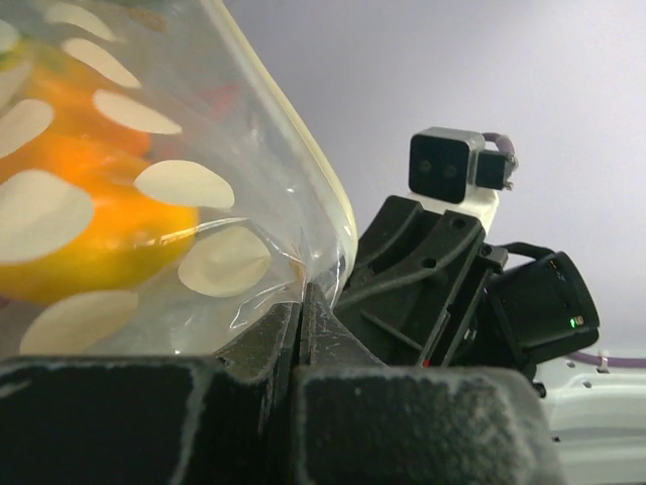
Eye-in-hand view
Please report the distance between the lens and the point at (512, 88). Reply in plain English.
The point at (512, 88) sits about 0.593 m away.
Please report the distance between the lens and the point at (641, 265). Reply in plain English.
The point at (641, 265) sits about 0.569 m away.
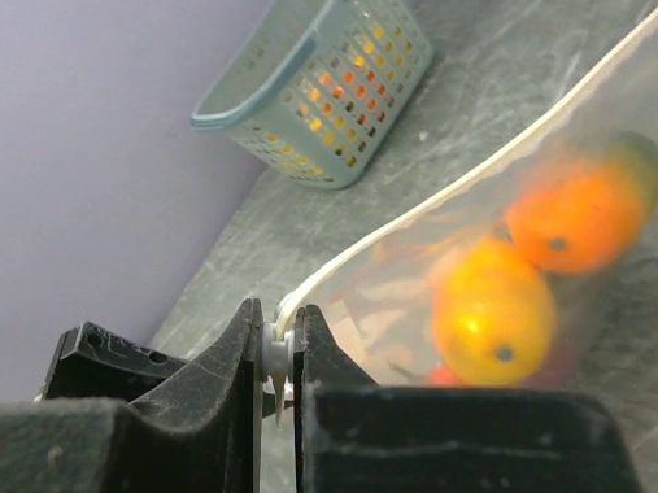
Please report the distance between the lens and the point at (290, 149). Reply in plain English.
The point at (290, 149) sits about 0.579 m away.
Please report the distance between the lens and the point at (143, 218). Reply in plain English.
The point at (143, 218) sits about 0.783 m away.
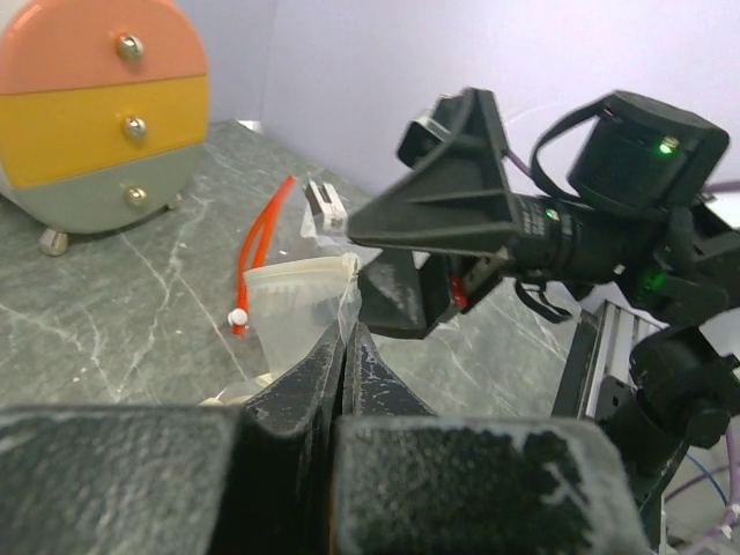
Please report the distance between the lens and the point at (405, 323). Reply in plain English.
The point at (405, 323) sits about 0.302 m away.
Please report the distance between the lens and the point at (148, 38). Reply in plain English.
The point at (148, 38) sits about 0.417 m away.
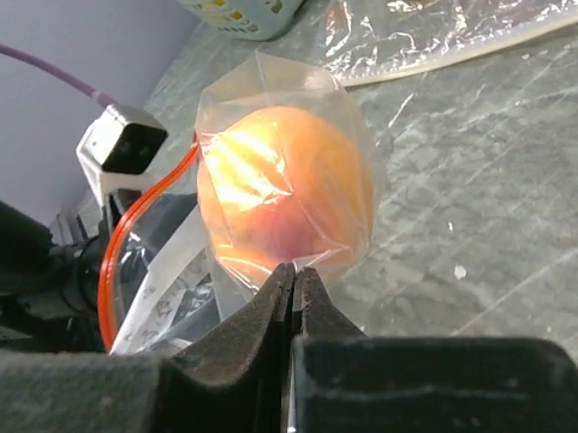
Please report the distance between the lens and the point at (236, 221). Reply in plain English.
The point at (236, 221) sits about 0.172 m away.
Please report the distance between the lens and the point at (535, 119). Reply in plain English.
The point at (535, 119) sits about 0.262 m away.
